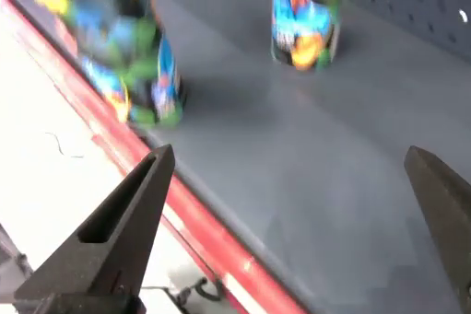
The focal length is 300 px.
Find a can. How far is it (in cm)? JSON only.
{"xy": [306, 18], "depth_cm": 24.5}
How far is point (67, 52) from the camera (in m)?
0.329
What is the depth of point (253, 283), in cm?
20.0
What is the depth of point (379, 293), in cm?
19.7
